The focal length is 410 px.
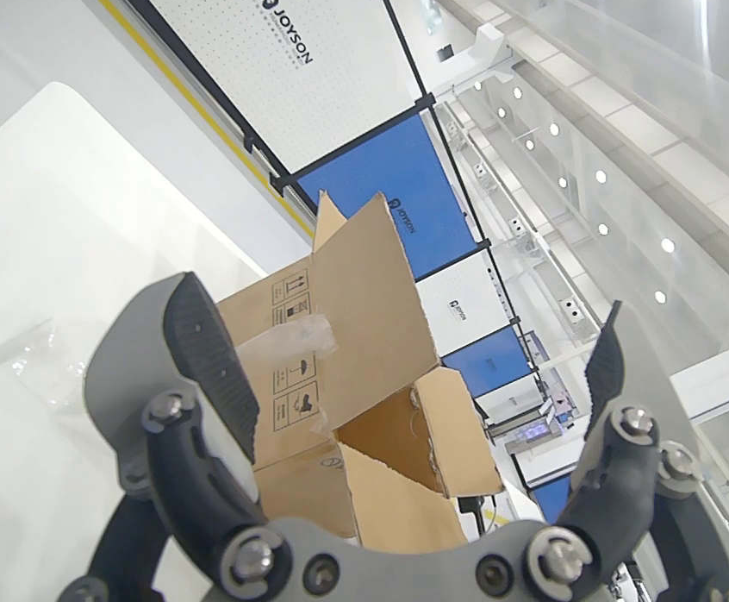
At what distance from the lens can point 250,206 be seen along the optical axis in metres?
2.375

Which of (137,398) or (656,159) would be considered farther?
(656,159)

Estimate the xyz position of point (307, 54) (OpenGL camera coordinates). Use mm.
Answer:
(-322, 1364, -2240)

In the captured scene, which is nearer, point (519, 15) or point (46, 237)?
point (46, 237)

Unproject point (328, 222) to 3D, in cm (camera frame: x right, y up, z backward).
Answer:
(-4.8, 10.8, -56.6)

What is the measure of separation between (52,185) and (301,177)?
249.1 centimetres

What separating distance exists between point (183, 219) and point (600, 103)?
279.51 inches

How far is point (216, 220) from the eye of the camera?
2.002 meters

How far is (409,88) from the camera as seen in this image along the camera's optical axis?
2437 millimetres

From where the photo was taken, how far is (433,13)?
7.639 metres

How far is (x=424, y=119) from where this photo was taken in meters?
2.613

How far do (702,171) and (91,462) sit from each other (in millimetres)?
6735

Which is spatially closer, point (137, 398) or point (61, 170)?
point (137, 398)

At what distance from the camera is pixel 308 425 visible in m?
0.366

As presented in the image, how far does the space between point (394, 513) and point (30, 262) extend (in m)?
0.383

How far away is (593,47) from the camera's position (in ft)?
18.832

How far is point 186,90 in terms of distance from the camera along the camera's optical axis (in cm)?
220.6

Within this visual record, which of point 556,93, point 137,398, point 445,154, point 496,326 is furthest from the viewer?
point 556,93

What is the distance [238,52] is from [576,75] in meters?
6.160

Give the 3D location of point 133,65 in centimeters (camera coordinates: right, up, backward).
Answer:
(-104.5, 105.5, -186.2)

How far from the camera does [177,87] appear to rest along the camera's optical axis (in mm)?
2146

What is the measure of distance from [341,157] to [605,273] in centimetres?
601.6

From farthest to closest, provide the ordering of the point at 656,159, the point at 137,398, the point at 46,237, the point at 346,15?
the point at 656,159 → the point at 346,15 → the point at 46,237 → the point at 137,398
